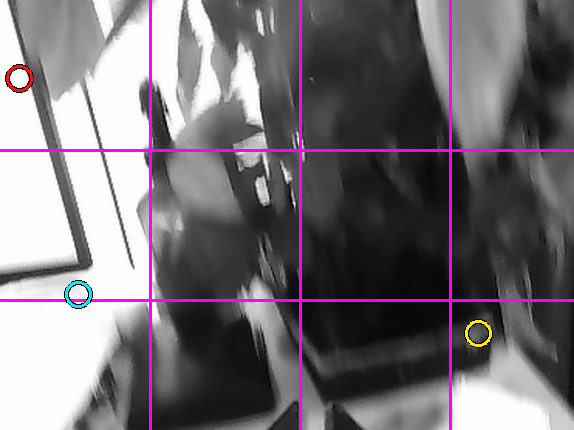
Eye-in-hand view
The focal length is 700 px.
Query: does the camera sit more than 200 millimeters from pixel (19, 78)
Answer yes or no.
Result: yes
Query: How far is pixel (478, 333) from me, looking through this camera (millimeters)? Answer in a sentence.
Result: Pixel (478, 333) is at a depth of 440 millimeters.
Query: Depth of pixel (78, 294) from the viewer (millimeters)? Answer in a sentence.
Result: In this image, the depth of pixel (78, 294) is roughly 508 millimeters.
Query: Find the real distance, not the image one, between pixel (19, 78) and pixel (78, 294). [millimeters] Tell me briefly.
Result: Straight-line distance, pixel (19, 78) to pixel (78, 294): 189 millimeters.
